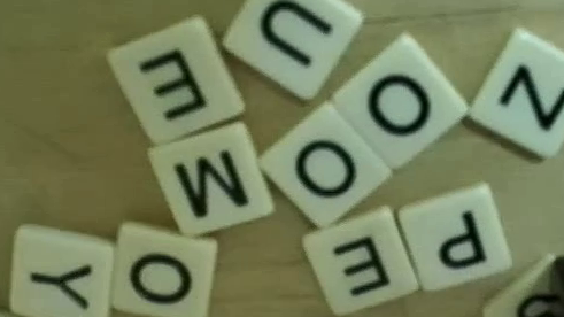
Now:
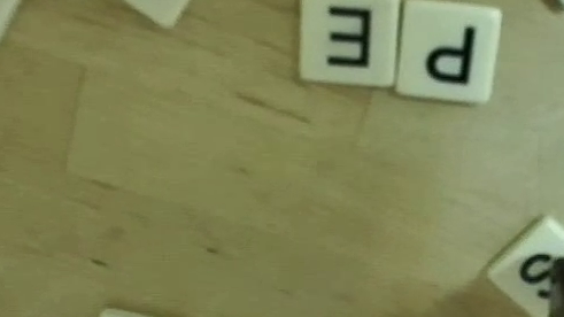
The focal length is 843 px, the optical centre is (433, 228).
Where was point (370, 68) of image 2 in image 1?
[392, 283]
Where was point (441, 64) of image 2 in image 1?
[454, 253]
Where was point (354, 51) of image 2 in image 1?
[371, 275]
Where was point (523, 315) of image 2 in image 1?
out of view
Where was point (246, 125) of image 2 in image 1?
out of view
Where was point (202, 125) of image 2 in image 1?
out of view
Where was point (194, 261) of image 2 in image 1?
out of view
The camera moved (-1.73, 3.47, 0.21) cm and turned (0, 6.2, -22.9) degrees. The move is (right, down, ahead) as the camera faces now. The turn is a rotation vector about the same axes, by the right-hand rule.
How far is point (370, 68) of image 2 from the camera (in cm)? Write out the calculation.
In image 1: (392, 283)
Lens distortion: small
Without the rotation = (392, 283) rotated by (0, -6.2, 22.9) degrees = (284, 245)
Disparity in y = 245 − 68 = 177 px
Pixels from centre = 245 − 228 = 17 px
Depth = (focal length × move down − pixels from centre × move ahead) ÷ disparity = (843 × 3.47 − 17 × 0.21) ÷ 177 = (2925.21 − 3.57) ÷ 177 = 2921.64 ÷ 177 = 16.5 cm
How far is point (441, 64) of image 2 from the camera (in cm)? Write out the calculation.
In image 1: (454, 253)
Lens distortion: small
Without the rotation = (454, 253) rotated by (0, -6.2, 22.9) degrees = (354, 241)
Disparity in y = 241 − 64 = 177 px
Pixels from centre = 241 − 228 = 13 px
Depth = (focal length × move down − pixels from centre × move ahead) ÷ disparity = (843 × 3.47 − 13 × 0.21) ÷ 177 = (2925.21 − 2.73) ÷ 177 = 2922.48 ÷ 177 = 16.5 cm
